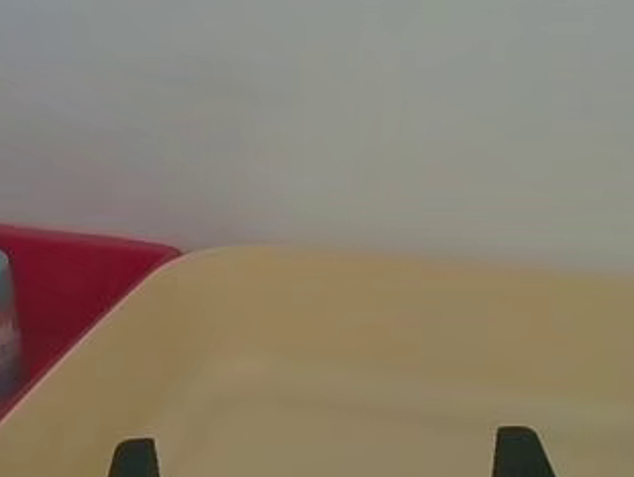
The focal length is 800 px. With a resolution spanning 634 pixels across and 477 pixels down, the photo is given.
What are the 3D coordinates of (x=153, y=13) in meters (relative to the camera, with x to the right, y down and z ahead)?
(-0.085, -0.118, 0.423)

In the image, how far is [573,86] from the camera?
38.1 cm

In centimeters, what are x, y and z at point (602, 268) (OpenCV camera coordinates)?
(14.4, 1.5, 40.7)

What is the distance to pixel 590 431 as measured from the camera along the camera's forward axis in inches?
15.28

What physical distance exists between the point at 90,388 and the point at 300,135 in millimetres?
175

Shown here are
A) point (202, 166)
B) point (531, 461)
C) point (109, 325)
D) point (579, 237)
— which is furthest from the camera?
point (202, 166)

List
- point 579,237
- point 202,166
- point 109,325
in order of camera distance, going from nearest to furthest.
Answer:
1. point 109,325
2. point 579,237
3. point 202,166

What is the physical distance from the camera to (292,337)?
43.1 centimetres

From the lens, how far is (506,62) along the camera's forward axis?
0.385 meters

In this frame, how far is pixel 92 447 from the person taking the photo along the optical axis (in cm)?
33.4

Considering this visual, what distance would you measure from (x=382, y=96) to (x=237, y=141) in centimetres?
8.5

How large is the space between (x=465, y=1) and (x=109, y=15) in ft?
0.613

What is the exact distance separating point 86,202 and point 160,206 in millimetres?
48

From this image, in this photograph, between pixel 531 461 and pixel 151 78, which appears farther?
pixel 151 78

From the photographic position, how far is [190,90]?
0.436m

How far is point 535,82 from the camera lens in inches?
15.16

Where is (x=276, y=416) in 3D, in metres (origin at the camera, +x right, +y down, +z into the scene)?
(-0.021, 0.091, 0.404)

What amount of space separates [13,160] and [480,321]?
0.950 feet

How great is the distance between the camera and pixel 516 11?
375 millimetres

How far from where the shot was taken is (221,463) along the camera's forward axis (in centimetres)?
37.3

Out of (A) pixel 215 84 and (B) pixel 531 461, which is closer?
(B) pixel 531 461

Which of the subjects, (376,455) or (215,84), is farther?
(215,84)

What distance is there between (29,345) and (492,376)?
10.33 inches
